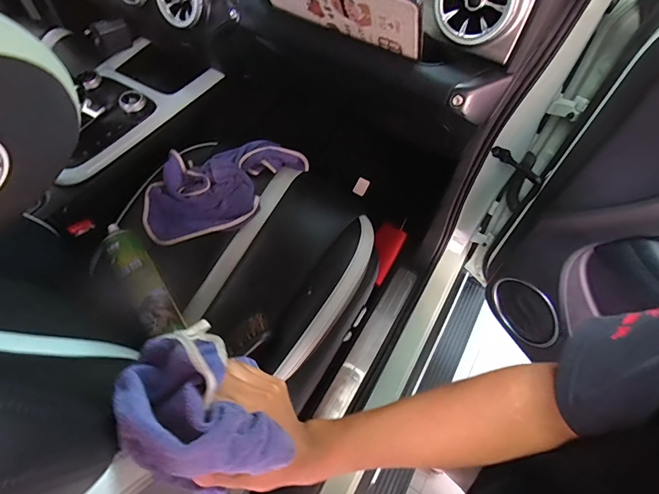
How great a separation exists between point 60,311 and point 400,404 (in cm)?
55.1

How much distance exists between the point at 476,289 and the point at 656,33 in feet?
2.941

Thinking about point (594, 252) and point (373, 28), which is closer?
point (373, 28)

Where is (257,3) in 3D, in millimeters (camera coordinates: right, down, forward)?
(-114, -387, 607)

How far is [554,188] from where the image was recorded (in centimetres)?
67.1

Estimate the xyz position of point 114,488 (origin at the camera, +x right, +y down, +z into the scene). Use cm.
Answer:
(-14.2, 15.9, 25.2)

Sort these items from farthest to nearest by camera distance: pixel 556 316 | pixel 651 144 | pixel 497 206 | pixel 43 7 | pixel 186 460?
pixel 43 7, pixel 497 206, pixel 556 316, pixel 651 144, pixel 186 460

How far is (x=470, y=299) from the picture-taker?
4.459 feet

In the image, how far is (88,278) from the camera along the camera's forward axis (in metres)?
0.686

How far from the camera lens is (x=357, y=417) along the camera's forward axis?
0.374m

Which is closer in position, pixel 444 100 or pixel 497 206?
pixel 444 100

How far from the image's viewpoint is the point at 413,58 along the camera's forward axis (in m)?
0.552

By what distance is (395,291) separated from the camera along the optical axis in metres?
1.003

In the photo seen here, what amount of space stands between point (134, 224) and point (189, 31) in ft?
1.252

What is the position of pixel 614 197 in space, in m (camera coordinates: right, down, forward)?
(0.450, -0.078, 0.602)

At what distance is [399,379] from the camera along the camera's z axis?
98.9 centimetres

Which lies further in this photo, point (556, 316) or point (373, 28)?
point (556, 316)

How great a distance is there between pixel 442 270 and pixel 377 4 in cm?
68.8

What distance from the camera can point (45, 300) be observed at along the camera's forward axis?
58.5cm

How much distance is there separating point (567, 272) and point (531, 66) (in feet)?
1.243

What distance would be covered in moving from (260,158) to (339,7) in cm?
33.3

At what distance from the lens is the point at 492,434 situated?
335 mm

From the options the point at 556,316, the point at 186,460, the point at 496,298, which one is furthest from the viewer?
the point at 496,298
